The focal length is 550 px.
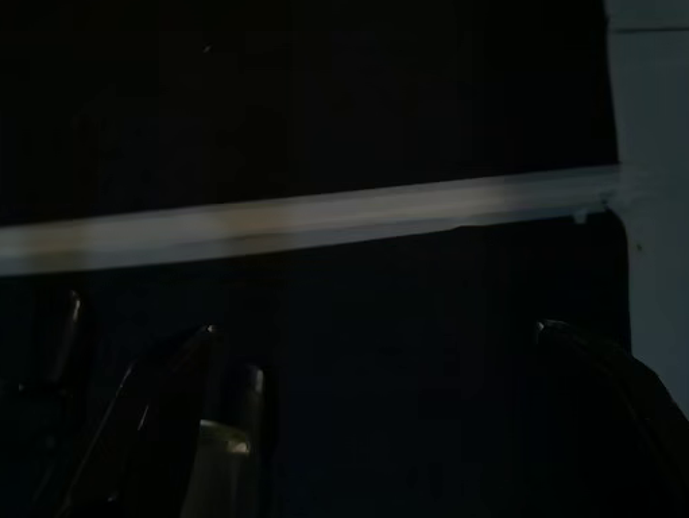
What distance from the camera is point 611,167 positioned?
2.291 feet

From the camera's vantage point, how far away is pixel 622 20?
28.64 inches

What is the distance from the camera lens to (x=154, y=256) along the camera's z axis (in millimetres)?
639

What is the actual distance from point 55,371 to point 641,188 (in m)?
0.732

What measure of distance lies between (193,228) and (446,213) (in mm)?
307

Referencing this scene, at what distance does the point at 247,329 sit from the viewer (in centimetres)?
64.1

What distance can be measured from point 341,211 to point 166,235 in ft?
0.694

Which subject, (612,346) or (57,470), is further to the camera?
(612,346)

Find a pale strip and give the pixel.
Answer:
(263,220)

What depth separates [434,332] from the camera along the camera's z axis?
2.158 ft

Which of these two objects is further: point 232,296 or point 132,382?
point 232,296

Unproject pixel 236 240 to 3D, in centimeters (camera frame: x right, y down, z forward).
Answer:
(-12.9, -2.3, 64.6)

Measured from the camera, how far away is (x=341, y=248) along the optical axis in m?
0.655

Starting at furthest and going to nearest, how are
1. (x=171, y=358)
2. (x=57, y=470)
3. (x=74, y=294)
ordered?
1. (x=74, y=294)
2. (x=171, y=358)
3. (x=57, y=470)

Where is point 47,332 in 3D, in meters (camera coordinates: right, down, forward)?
(-0.335, 0.083, 0.601)

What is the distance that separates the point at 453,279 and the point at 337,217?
15.9 centimetres

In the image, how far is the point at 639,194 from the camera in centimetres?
70.1

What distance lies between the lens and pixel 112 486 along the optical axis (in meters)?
0.063
